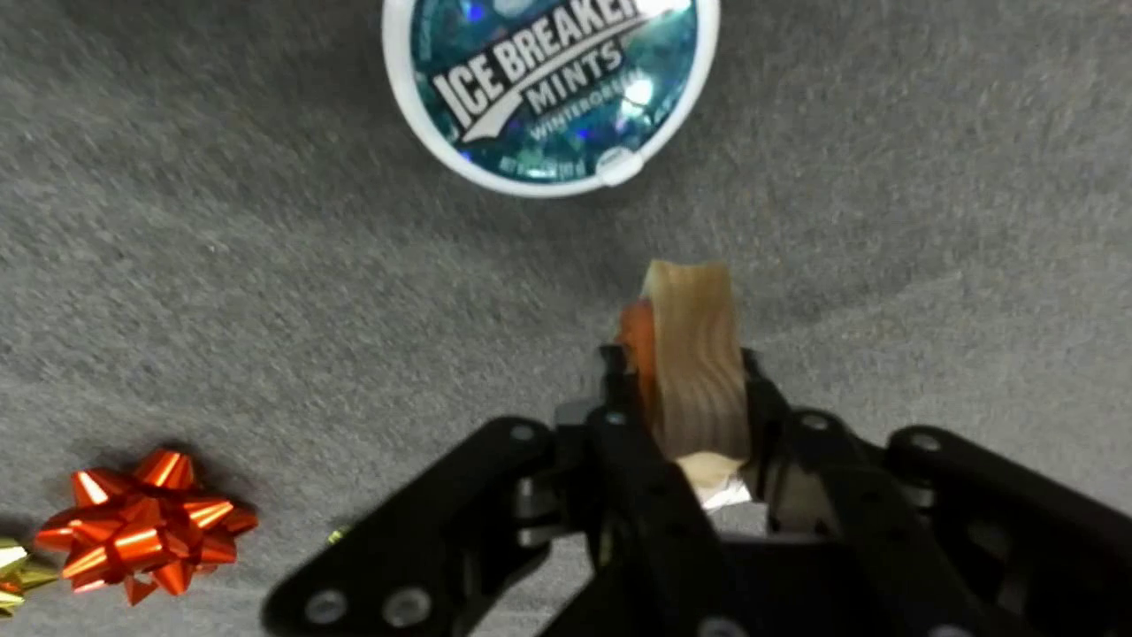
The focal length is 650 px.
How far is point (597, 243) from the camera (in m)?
0.210
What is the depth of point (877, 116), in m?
0.199
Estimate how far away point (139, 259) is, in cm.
18.5
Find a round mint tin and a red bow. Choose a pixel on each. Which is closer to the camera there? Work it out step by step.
Round mint tin: pixel (553, 88), depth ≈ 15.9 cm
Red bow: pixel (146, 526), depth ≈ 22.3 cm
Depths: 15.9 < 22.3
Answer: round mint tin
